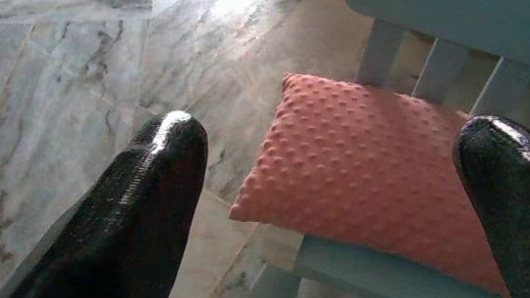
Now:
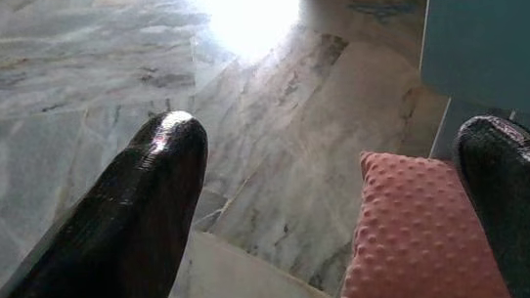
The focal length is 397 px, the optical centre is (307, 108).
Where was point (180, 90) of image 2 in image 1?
[135, 13]
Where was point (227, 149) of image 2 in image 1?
[174, 75]
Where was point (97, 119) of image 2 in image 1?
[43, 33]
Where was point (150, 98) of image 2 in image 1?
[102, 17]
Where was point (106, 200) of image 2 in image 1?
on the gripper
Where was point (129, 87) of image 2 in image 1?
[81, 4]
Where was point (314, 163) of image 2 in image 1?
[261, 95]
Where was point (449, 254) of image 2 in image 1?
[343, 170]
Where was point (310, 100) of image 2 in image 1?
[268, 34]
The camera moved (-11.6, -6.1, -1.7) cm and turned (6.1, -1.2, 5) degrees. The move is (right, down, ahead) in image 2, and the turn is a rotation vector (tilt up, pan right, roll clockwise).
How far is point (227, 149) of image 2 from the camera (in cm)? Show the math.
In image 1: (174, 75)
Lens distortion: small
Without the rotation = (174, 75) rotated by (-6.1, 1.2, -5) degrees = (183, 129)
Parallax in x = 183 − 227 = -44 px
Pixels from centre = 183 − 307 = -124 px
Depth = (focal length × move right − pixels from centre × move ahead) / parallax = (397 × (-11.6) − (-124) × (-1.7)) / (-44) = (-4605.2 − 210.8) / (-44) = -4816 / (-44) = 109.5 cm
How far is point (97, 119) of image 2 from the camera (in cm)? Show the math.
In image 1: (43, 33)
Lens distortion: small
Without the rotation = (43, 33) rotated by (-6.1, 1.2, -5) degrees = (54, 99)
Parallax in x = 54 − 97 = -43 px
Pixels from centre = 54 − 307 = -253 px
Depth = (focal length × move right − pixels from centre × move ahead) / parallax = (397 × (-11.6) − (-253) × (-1.7)) / (-43) = (-4605.2 − 430.1) / (-43) = -5035.3 / (-43) = 117.1 cm
